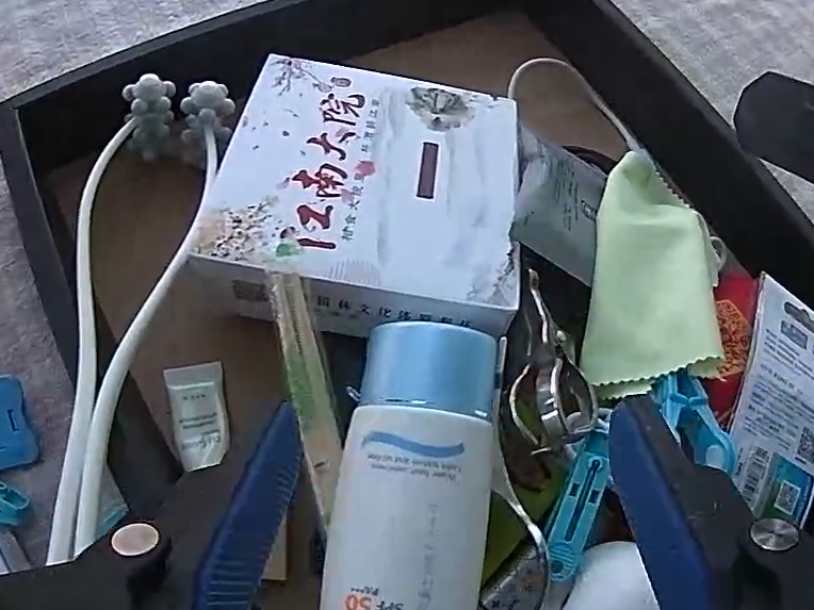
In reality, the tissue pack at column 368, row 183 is 11.5 cm wide.
